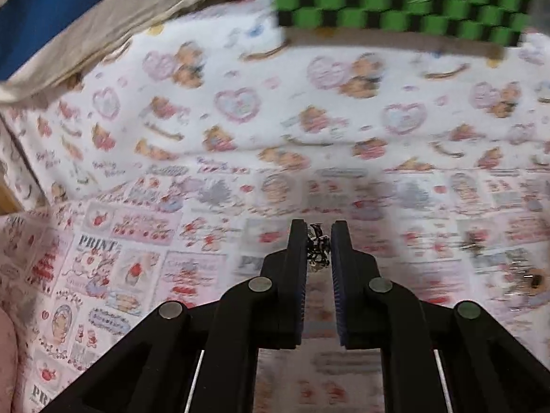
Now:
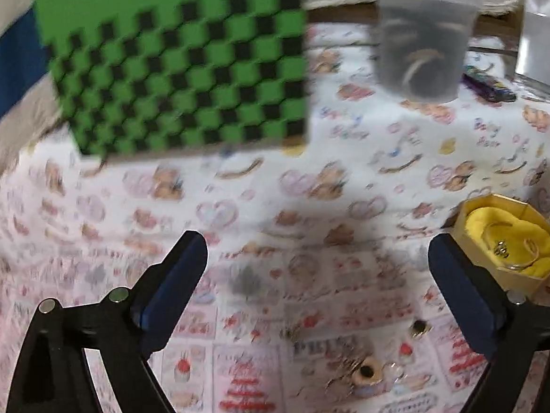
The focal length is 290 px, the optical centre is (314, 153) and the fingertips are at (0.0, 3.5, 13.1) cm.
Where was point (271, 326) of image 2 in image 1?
[450, 240]
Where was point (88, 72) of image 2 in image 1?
out of view
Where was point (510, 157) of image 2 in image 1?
out of view
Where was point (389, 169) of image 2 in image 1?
[544, 100]
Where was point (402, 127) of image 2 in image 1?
out of view
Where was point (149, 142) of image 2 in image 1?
[385, 18]
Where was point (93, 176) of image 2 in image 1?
[262, 59]
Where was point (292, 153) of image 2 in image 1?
[491, 65]
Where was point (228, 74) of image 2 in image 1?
out of view
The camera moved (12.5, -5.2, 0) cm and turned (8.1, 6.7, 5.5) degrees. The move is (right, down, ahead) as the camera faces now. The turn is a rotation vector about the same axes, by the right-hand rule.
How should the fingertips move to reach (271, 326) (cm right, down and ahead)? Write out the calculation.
Match in image 1: (450, 240)
Lens distortion: too large to triangulate
Estimated depth ≈ 20.4 cm
Right of the camera ≈ -3.5 cm
Down from the camera ≈ 14.1 cm
From the fingertips = (right, down, depth) − fingertips = (-3.5, 14.1, 20.4) − (0.0, 3.5, 13.1) = (-3.5, 10.6, 7.3) cm
Between the fingers? no
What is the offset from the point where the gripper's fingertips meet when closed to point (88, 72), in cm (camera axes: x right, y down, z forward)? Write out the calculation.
Match in image 1: out of view, so can't triangulate
Estimated depth ≈ 13.2 cm
Right of the camera ≈ -13.8 cm
Down from the camera ≈ -4.9 cm
From the fingertips = (right, down, depth) − fingertips = (-13.8, -4.9, 13.2) − (0.0, 3.5, 13.1) = (-13.8, -8.4, 0.1) cm
Between the fingers? no
